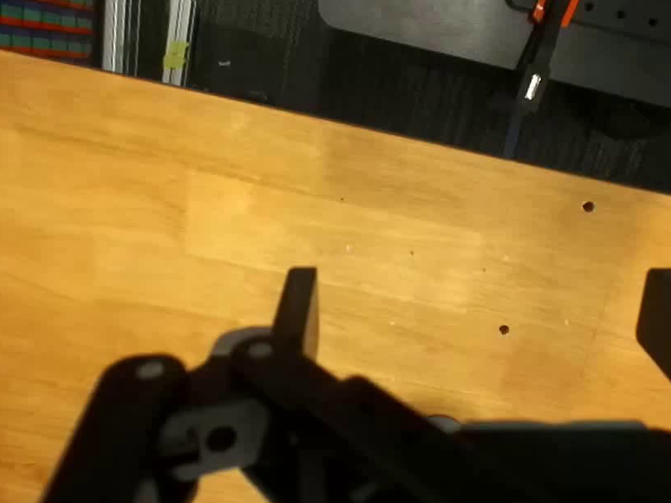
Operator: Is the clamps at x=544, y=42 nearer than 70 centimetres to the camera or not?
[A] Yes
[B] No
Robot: A
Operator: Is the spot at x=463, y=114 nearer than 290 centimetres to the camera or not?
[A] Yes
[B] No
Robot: A
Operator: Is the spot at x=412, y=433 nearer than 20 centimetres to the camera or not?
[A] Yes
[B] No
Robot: A
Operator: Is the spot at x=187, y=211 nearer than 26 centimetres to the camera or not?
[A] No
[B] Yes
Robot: A
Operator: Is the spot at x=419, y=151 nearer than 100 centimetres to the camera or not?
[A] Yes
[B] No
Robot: A
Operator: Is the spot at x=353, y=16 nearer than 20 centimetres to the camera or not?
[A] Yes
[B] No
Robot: B
